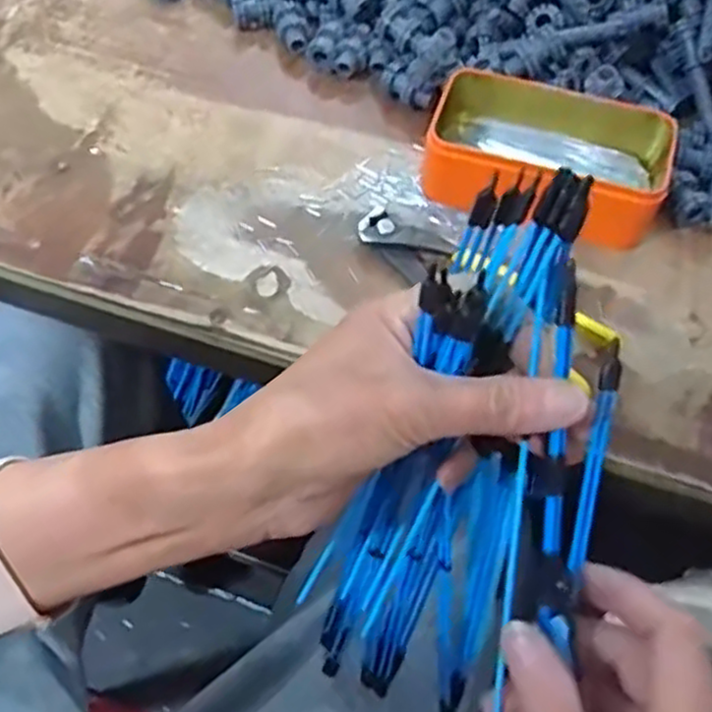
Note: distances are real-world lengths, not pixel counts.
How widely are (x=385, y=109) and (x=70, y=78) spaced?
8.69 inches

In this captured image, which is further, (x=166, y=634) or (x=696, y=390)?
(x=166, y=634)

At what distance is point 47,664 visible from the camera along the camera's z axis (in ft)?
1.505

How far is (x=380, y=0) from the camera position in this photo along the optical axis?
51.5 centimetres

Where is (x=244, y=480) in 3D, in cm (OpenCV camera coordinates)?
(-3.7, 4.1, 24.2)

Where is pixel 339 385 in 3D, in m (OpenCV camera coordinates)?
(-0.006, 0.010, 0.251)

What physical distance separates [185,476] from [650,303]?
11.97 inches

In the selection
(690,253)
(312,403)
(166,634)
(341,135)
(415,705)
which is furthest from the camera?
(166,634)

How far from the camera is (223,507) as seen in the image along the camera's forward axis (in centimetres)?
24.8

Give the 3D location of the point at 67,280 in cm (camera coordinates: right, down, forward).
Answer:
(-16.9, -4.4, 43.1)

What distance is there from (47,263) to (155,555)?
9.43 inches

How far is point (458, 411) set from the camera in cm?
24.8

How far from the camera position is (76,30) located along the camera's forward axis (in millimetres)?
540

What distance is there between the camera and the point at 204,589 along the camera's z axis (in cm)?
102.4

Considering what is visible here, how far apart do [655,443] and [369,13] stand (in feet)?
1.148

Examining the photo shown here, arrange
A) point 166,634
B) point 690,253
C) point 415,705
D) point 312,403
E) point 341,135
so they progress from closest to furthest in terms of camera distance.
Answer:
1. point 312,403
2. point 415,705
3. point 690,253
4. point 341,135
5. point 166,634

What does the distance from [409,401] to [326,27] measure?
0.372 m

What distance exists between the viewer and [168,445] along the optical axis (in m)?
0.254

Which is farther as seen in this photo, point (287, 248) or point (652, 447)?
point (287, 248)

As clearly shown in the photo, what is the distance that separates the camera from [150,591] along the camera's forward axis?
101.4cm

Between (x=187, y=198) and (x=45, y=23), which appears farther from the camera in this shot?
(x=45, y=23)

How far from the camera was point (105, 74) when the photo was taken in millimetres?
518

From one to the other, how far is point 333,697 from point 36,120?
40.5cm
